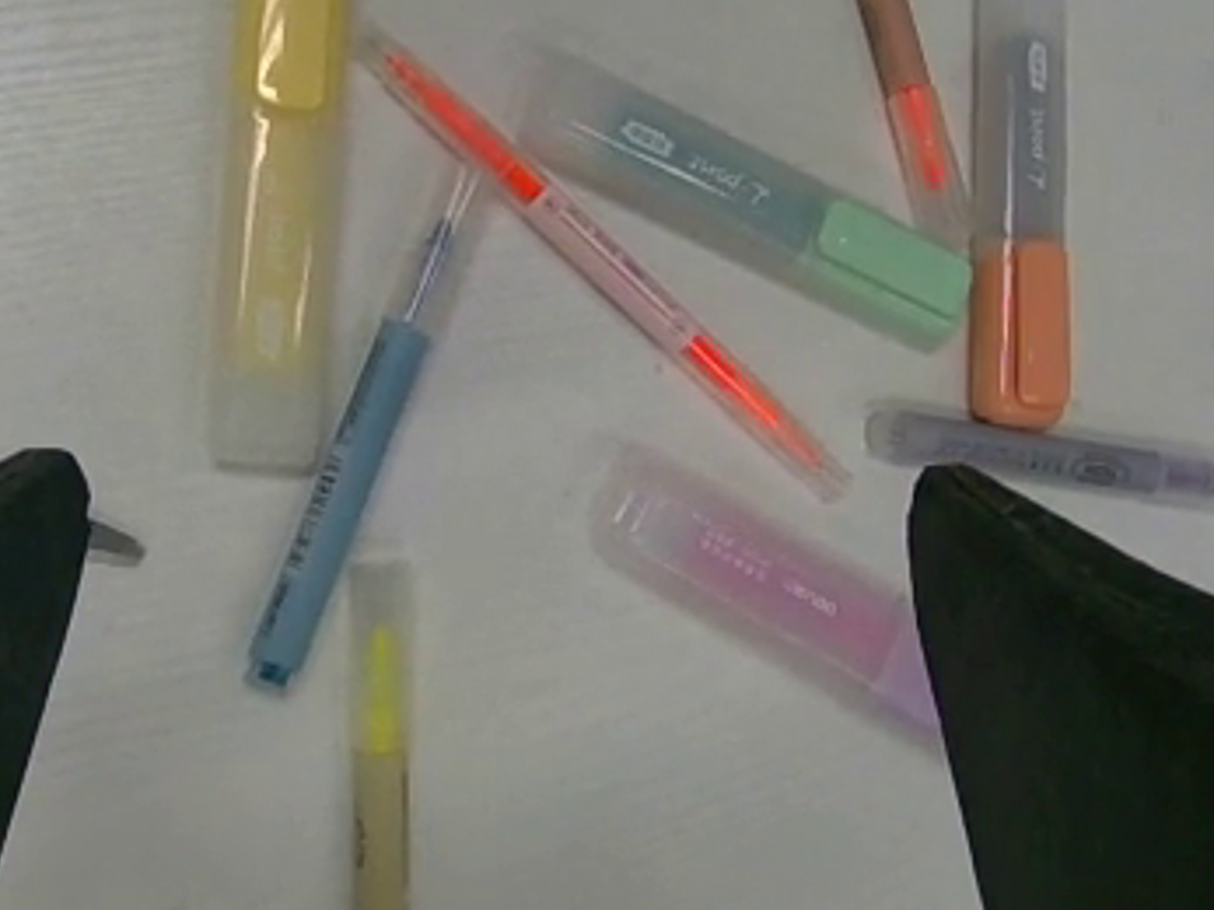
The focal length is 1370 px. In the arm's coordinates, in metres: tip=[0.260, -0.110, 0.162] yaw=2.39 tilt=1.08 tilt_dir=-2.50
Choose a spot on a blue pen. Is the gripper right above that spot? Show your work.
Blue pen: pixel (355, 456)
Going straight down, the gripper lands at: (286, 519)
Error right in the picture ≈ 0.013 m
Error up in the picture ≈ 0.012 m
Picture right, in the arm's axes = (cos(yaw), sin(yaw)) = (cos(2.39), sin(2.39)) = (-0.731, 0.683)
Picture up, in the arm's axes = (-sin(yaw), cos(yaw)) = (-0.683, -0.731)
Move = error right × picture right + error up × picture up = 0.013 × (-0.731, 0.683) + 0.012 × (-0.683, -0.731) = (-0.018, 0.000) m
Target = tip + move = (0.260, -0.110) + (-0.018, 0.000) = (0.242, -0.110) m
Length of the move = √((-0.018)² + 0.000²) = 0.018 m
Lined up (within 0.02 m)? 0.018 < 0.02, so yes
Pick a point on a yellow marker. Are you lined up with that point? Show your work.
Yellow marker: pixel (292, 26)
Going straight down, the gripper lands at: (286, 519)
Error right in the picture ≈ -0.005 m
Error up in the picture ≈ 0.101 m
Picture right, in the arm's axes = (cos(yaw), sin(yaw)) = (cos(2.39), sin(2.39)) = (-0.731, 0.683)
Picture up, in the arm's axes = (-sin(yaw), cos(yaw)) = (-0.683, -0.731)
Move = error right × picture right + error up × picture up = -0.005 × (-0.731, 0.683) + 0.101 × (-0.683, -0.731) = (-0.065, -0.077) m
Target = tip + move = (0.260, -0.110) + (-0.065, -0.077) = (0.195, -0.187) m
Length of the move = √((-0.065)² + (-0.077)²) = 0.101 m
Lined up (within 0.02 m)? 0.101 ≥ 0.02, so no
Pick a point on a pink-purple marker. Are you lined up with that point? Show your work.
Pink-purple marker: pixel (673, 533)
Going straight down, the gripper lands at: (286, 519)
Error right in the picture ≈ 0.084 m
Error up in the picture ≈ -0.002 m
Picture right, in the arm's axes = (cos(yaw), sin(yaw)) = (cos(2.39), sin(2.39)) = (-0.731, 0.683)
Picture up, in the arm's axes = (-sin(yaw), cos(yaw)) = (-0.683, -0.731)
Move = error right × picture right + error up × picture up = 0.084 × (-0.731, 0.683) + (-0.002) × (-0.683, -0.731) = (-0.060, 0.059) m
Target = tip + move = (0.260, -0.110) + (-0.060, 0.059) = (0.200, -0.051) m
Length of the move = √((-0.060)² + 0.059²) = 0.084 m
Lined up (within 0.02 m)? 0.084 ≥ 0.02, so no
